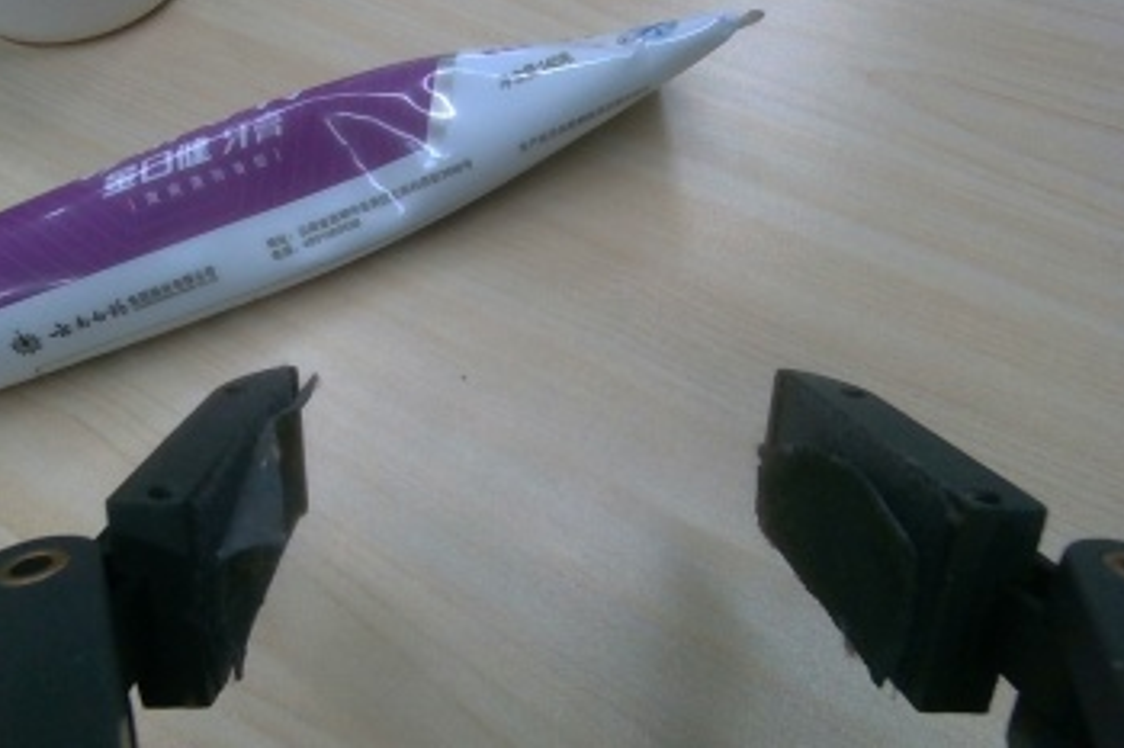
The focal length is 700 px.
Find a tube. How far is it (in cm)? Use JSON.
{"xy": [297, 184], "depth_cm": 14.3}
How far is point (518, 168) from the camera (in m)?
0.154
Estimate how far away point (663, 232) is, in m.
0.162
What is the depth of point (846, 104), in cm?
18.1
